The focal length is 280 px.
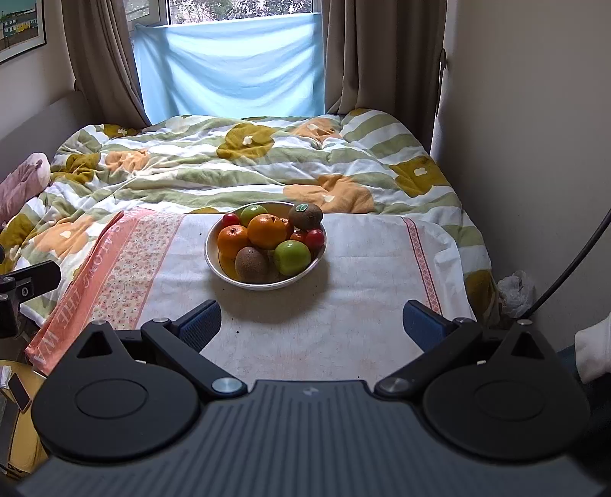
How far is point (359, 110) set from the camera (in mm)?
1271

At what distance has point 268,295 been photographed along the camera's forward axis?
16.64 inches

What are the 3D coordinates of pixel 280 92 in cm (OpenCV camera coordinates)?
(-16.6, -83.7, 152.2)

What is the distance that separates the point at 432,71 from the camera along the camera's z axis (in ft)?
3.94

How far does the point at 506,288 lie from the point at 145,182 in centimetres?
134.1

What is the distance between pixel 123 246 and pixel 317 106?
4.599ft

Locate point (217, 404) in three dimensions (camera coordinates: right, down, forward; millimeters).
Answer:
(-19, 35, 49)

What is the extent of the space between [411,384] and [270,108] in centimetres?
172.9

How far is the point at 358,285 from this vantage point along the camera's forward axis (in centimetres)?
43.5

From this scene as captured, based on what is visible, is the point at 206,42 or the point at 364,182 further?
the point at 206,42

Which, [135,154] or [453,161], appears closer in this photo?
[135,154]

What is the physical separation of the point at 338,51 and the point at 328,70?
131 mm

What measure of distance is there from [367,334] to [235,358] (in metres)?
0.18

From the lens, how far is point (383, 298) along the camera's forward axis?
0.42m

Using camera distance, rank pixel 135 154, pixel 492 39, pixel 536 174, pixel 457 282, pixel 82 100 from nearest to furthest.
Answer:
pixel 457 282
pixel 536 174
pixel 492 39
pixel 135 154
pixel 82 100

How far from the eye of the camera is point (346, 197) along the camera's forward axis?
2.890ft

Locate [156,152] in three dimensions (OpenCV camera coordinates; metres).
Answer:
(-0.695, -0.376, 1.127)

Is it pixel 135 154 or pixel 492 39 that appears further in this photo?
pixel 135 154

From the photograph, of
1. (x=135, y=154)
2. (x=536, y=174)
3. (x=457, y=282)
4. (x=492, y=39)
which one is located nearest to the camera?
(x=457, y=282)

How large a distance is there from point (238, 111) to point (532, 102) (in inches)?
60.01

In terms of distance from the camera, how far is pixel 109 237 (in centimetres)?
50.3

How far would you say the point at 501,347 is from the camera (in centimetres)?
6.4

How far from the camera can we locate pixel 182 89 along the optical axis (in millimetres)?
1472
